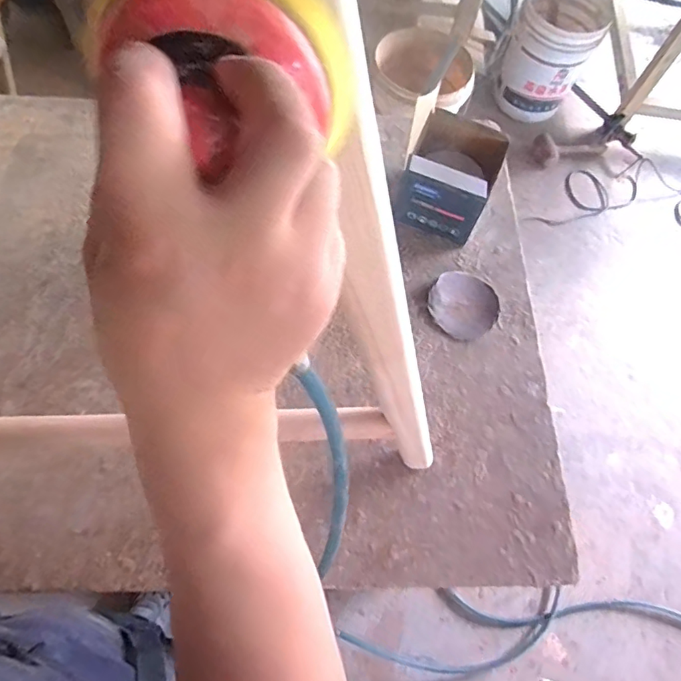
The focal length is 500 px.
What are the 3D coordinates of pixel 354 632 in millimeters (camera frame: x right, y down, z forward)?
(35, 708, 1210)

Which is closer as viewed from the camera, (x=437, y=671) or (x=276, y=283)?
(x=276, y=283)

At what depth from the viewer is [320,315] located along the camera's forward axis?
0.705 ft

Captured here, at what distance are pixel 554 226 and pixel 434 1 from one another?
77.6 centimetres

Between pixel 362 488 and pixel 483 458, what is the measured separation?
17.2 cm

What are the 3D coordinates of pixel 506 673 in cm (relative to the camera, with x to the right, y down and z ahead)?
(40.8, 81.6, 122.6)

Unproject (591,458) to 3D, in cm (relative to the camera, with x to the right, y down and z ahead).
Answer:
(69.9, 32.8, 139.0)

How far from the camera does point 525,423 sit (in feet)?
2.320

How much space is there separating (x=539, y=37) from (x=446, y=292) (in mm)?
1303

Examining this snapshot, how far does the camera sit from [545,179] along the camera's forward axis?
1.757m

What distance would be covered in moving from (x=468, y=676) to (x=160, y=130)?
1427mm

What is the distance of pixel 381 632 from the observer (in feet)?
4.001

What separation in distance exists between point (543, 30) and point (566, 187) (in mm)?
492

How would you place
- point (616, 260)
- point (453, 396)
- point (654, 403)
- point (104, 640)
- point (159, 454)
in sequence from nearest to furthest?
point (159, 454) < point (104, 640) < point (453, 396) < point (654, 403) < point (616, 260)

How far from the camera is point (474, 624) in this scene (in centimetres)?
124.6

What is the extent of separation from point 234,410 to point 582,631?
1.401 m

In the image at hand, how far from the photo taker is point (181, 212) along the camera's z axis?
0.530ft

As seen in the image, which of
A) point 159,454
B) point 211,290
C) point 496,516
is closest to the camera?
point 211,290

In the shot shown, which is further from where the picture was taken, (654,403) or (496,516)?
(654,403)

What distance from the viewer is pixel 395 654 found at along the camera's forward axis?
3.914 ft

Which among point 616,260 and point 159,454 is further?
point 616,260

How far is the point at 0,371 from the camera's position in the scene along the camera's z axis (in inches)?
26.92

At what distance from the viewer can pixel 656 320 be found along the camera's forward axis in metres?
1.586
